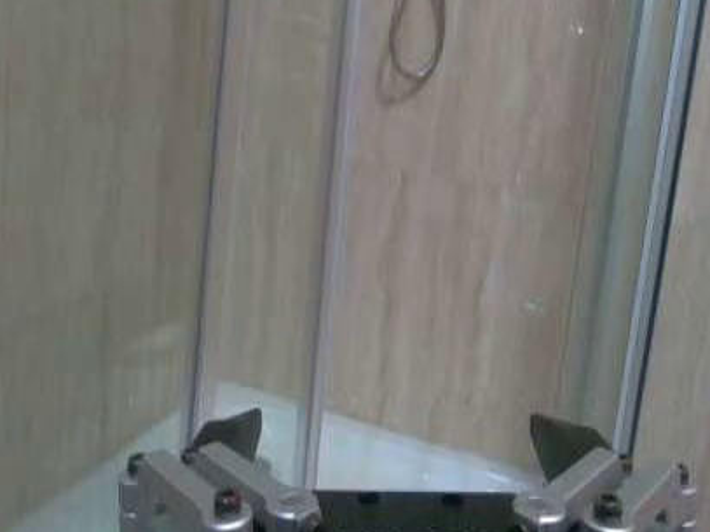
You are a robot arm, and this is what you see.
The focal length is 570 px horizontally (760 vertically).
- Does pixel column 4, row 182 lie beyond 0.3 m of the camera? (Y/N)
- Y
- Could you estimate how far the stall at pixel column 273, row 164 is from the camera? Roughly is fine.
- 53 cm, roughly.
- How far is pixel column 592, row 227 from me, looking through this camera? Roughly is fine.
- I'd say 116 cm.
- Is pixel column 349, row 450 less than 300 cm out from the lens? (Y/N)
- Y
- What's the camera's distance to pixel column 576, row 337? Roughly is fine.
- Roughly 118 cm.
